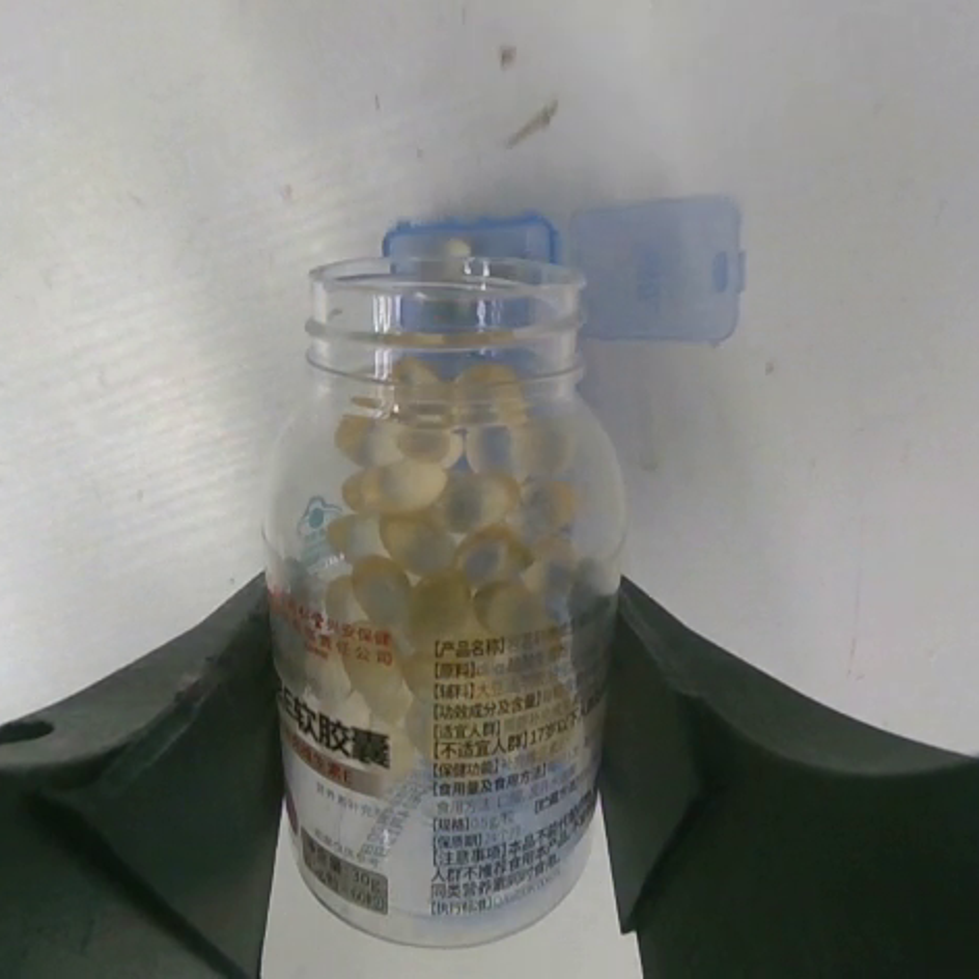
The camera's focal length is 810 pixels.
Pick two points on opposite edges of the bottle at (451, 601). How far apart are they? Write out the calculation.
Actual size ≈ 4.6 cm
Opposite edges: (272, 601), (614, 601)
Apparent size = 614 − 272 = 342 px
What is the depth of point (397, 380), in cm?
8.9
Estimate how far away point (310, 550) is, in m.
0.10
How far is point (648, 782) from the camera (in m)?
0.10
